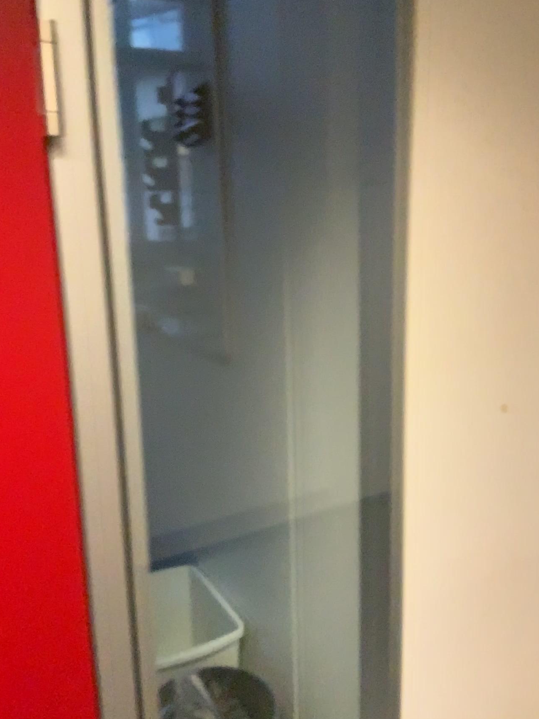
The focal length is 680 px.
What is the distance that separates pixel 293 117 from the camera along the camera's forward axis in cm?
134

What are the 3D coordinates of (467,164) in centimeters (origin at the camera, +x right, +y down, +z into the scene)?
(32, -31, 109)

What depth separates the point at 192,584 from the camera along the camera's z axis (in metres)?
2.15

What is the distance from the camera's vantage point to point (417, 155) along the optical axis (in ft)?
3.38

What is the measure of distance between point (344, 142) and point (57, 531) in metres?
0.80

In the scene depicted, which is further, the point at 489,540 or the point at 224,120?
the point at 224,120

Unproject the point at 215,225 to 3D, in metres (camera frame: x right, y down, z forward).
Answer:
(-0.13, -0.33, 1.68)

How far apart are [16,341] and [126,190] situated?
1454 millimetres

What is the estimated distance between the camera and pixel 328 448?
1.40 meters

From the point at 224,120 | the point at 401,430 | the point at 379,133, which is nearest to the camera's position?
the point at 379,133

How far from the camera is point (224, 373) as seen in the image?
1.77 m

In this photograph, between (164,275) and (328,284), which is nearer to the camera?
(328,284)

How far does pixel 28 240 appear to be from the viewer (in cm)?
76

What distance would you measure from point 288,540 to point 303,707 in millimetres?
411

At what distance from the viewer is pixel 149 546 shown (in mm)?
2384

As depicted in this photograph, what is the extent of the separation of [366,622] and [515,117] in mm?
913

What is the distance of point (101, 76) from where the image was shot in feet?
2.55

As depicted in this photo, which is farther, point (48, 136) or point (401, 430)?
point (401, 430)

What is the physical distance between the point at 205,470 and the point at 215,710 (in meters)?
0.62

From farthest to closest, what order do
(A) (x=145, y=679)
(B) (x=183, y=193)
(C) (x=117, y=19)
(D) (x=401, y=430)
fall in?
(C) (x=117, y=19) > (B) (x=183, y=193) > (D) (x=401, y=430) > (A) (x=145, y=679)

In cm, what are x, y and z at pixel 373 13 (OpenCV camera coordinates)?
(16, -52, 102)

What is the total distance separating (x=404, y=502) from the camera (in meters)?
1.16

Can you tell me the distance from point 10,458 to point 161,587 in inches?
60.3
